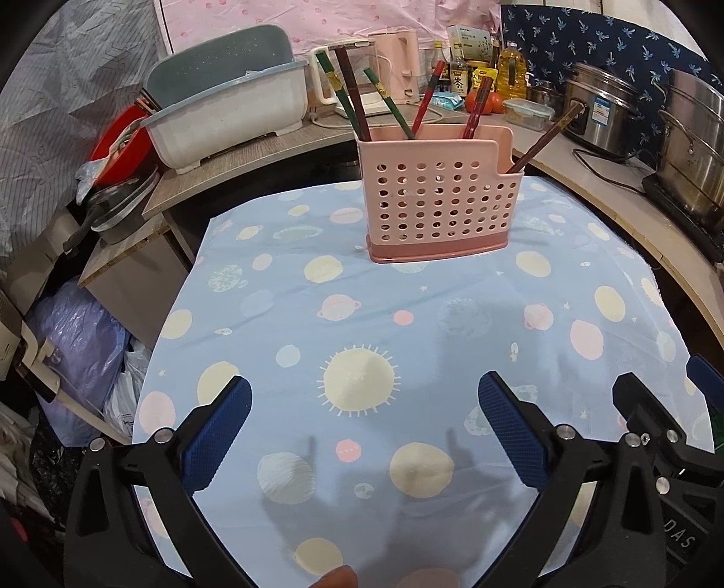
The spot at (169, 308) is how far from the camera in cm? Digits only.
67.5
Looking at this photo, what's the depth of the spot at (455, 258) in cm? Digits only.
32.4
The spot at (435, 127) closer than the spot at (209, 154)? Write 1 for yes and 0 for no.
1
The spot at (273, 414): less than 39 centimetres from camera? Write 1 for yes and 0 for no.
1
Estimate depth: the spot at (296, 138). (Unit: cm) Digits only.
54.0
